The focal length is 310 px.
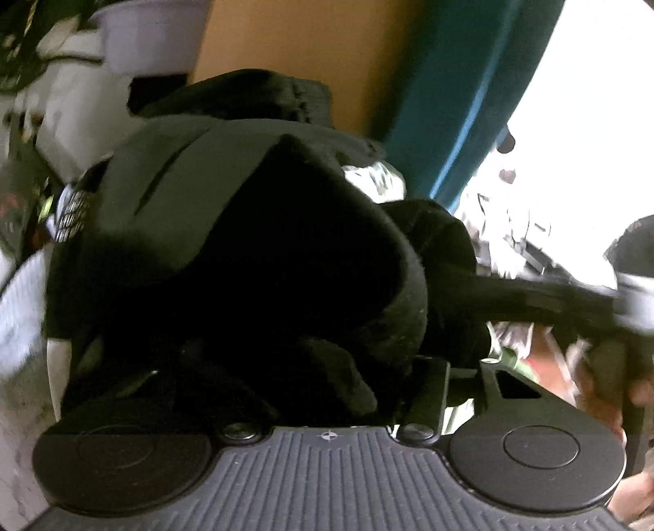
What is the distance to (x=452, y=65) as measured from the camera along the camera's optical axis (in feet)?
0.81

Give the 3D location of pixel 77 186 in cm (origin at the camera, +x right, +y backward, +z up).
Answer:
(-20.1, -17.8, 6.8)

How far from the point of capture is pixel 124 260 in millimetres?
128

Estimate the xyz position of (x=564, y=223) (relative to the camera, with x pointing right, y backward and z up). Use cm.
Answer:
(80.3, -79.7, 15.9)

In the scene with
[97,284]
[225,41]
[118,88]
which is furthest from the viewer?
[118,88]

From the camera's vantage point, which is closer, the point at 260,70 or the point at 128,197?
the point at 128,197

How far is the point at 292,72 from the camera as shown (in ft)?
0.99

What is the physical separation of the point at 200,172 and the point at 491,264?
1.802 feet

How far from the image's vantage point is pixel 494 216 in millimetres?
578

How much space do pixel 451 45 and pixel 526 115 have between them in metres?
0.72

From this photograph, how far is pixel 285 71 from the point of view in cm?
30.2

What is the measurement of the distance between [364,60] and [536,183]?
851mm

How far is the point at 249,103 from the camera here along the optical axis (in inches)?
10.26

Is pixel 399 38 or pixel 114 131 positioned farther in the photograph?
pixel 114 131

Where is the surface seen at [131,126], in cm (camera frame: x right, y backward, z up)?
(-68.3, -81.7, 50.1)

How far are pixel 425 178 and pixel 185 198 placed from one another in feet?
0.94

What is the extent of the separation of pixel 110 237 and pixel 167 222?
0.112ft

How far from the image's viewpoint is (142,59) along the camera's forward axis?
1.318ft

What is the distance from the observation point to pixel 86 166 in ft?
2.73

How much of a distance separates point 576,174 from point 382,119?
93.8cm

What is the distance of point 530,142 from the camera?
749mm

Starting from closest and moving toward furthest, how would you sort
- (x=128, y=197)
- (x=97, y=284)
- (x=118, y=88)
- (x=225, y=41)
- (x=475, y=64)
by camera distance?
(x=97, y=284) < (x=128, y=197) < (x=475, y=64) < (x=225, y=41) < (x=118, y=88)

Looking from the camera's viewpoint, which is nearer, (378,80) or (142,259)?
(142,259)
